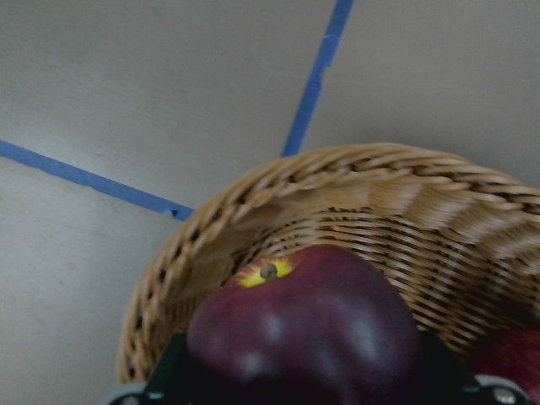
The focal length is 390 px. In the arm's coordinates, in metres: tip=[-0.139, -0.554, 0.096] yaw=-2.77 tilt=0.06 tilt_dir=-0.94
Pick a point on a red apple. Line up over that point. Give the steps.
Red apple: at (308, 326)
Going straight down, the gripper lands at: (300, 344)
Gap right in the picture ≈ 0.001 m
Gap up in the picture ≈ 0.020 m
Picture right, in the arm's axes = (cos(yaw), sin(yaw)) = (cos(-2.77), sin(-2.77)) = (-0.932, -0.363)
Picture up, in the arm's axes = (-sin(yaw), cos(yaw)) = (0.363, -0.932)
Move = gap right × picture right + gap up × picture up = 0.001 × (-0.932, -0.363) + 0.020 × (0.363, -0.932) = (0.006, -0.019) m
New position = tip + move = (-0.139, -0.554) + (0.006, -0.019) = (-0.133, -0.573) m
Length of the move = √(0.006² + (-0.019)²) = 0.01992 m
Lined up before moving (within 0.02 m)? 0.01992 < 0.02, so yes
